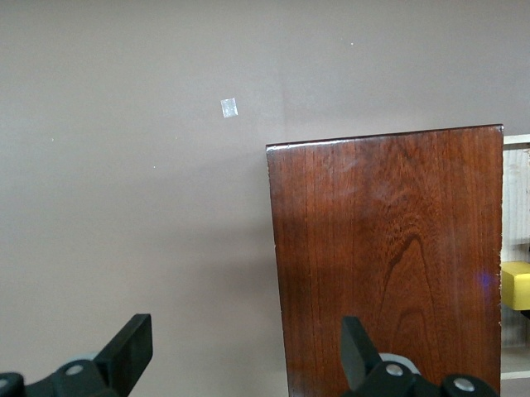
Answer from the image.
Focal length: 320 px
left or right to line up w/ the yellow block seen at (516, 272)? right
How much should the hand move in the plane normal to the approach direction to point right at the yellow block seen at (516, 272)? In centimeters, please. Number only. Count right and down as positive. 34.2, 5.4
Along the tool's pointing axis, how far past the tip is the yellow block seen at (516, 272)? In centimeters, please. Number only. 25.7
